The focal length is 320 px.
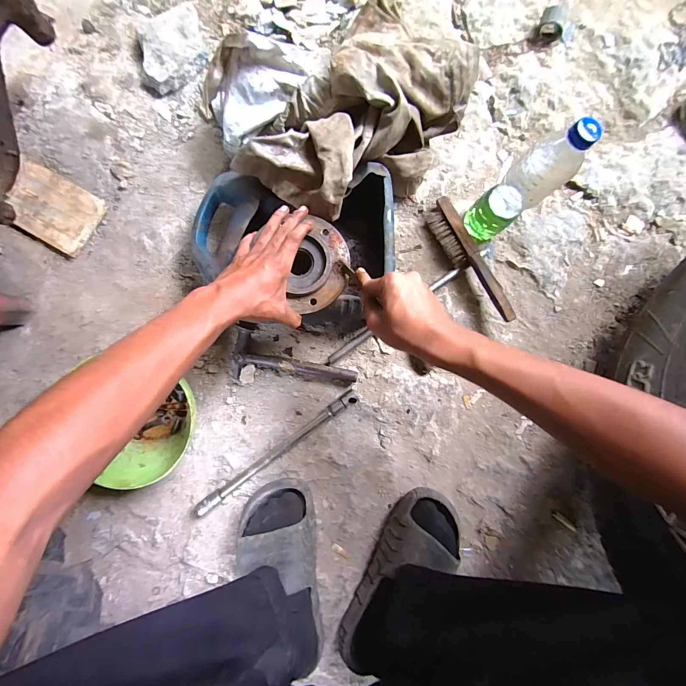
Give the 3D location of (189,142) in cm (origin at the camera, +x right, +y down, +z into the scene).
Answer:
(-25.5, -33.3, 53.9)

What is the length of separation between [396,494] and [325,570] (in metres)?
0.16

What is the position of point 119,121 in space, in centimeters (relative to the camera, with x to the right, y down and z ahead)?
(-35.5, -35.3, 51.6)

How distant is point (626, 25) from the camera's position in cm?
58.6

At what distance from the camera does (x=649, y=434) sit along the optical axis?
22.9 centimetres

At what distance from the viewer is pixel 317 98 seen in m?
0.45

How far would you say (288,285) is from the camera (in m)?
0.43

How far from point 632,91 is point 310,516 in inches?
36.02

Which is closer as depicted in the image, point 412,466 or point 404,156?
point 404,156

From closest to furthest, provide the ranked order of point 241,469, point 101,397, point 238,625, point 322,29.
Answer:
1. point 101,397
2. point 238,625
3. point 241,469
4. point 322,29

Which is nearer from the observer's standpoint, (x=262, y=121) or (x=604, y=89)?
(x=262, y=121)

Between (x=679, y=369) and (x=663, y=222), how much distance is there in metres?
0.34

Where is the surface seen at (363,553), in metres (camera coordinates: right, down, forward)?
(0.034, 0.346, 0.532)

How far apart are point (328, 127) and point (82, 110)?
0.40 m

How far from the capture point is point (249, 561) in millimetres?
451

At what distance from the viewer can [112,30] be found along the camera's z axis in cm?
52.3

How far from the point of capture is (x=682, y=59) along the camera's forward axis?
0.59m

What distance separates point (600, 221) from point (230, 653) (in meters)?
0.82

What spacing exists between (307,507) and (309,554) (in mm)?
61

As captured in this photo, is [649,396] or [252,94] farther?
[252,94]

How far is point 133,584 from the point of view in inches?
19.96

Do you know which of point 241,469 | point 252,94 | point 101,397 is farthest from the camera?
point 241,469

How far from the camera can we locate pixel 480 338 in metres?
0.32
